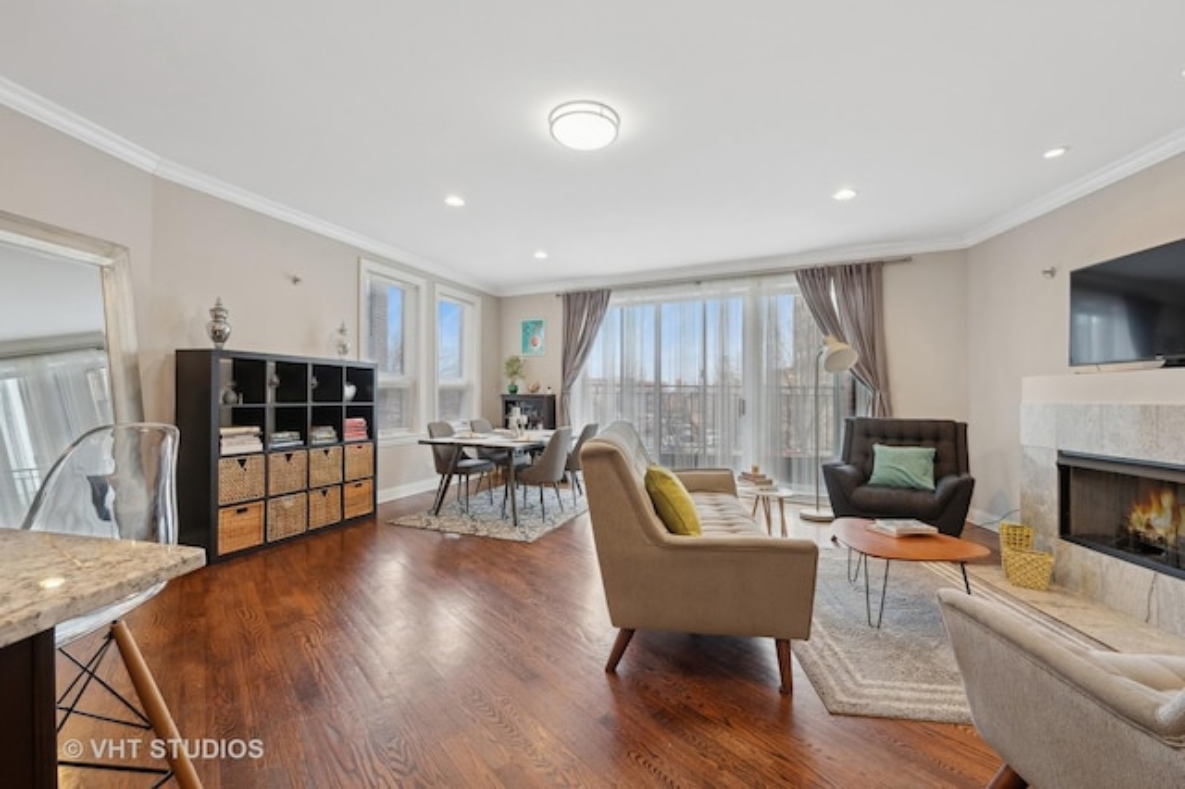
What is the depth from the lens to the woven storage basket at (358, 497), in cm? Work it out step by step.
Opposite edges: (357, 481), (357, 517)
True size across the view ~ 31.7 cm
Size in pixels = 517 - 481 = 36 px
Focal length ~ 490 px
Depth = focal length * true size / size in pixels = 490 * 31.7 / 36 = 431.5 cm
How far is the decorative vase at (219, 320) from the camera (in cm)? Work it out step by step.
Opposite edges: (215, 299), (224, 347)
True size across the view ~ 33.4 cm
Size in pixels = sqrt((224 - 215)**2 + (347 - 299)**2) = 49 px
Depth = focal length * true size / size in pixels = 490 * 33.4 / 49 = 334.0 cm
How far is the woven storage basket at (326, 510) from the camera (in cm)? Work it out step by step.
Opposite edges: (324, 487), (324, 527)
True size across the view ~ 31.7 cm
Size in pixels = 527 - 487 = 40 px
Depth = focal length * true size / size in pixels = 490 * 31.7 / 40 = 388.3 cm
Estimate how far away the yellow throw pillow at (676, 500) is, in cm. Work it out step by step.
Opposite edges: (653, 464), (689, 536)
True size across the view ~ 35.2 cm
Size in pixels = sqrt((689 - 653)**2 + (536 - 464)**2) = 80 px
Depth = focal length * true size / size in pixels = 490 * 35.2 / 80 = 215.6 cm
